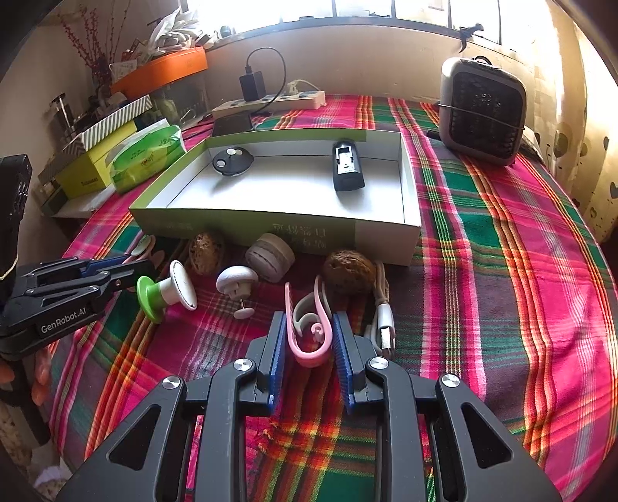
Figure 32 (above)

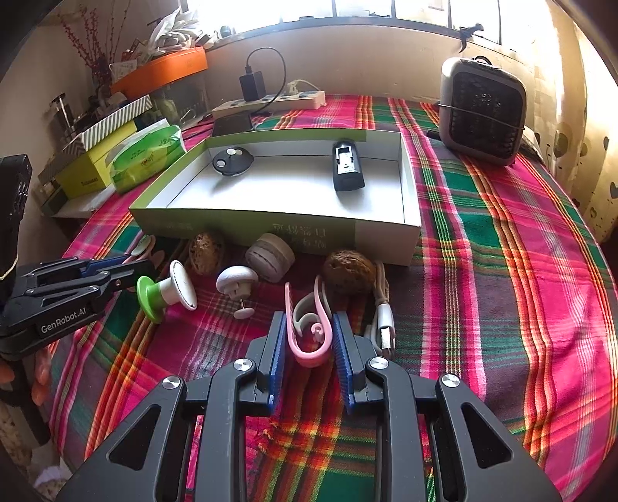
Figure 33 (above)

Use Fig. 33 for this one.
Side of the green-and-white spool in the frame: left.
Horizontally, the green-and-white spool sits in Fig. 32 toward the left.
